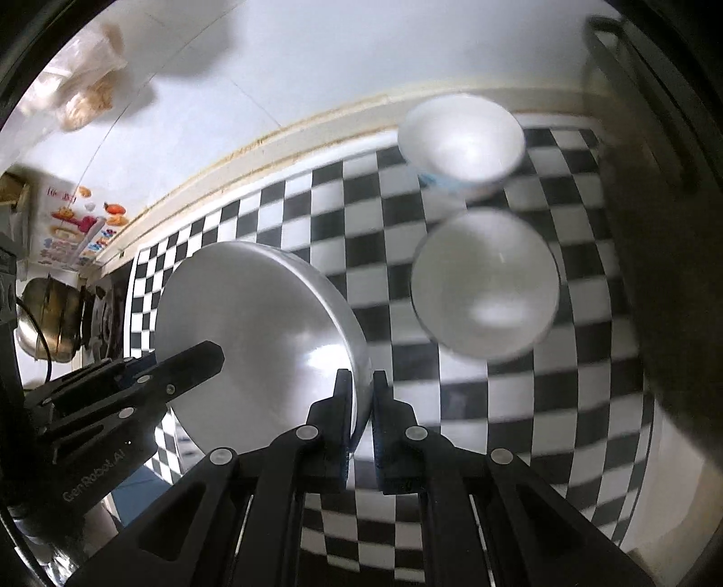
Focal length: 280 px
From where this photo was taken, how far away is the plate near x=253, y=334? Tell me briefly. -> The depth is 146 millimeters.
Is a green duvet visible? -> Nope
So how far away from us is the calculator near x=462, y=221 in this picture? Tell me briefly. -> No calculator in view, so I can't say.
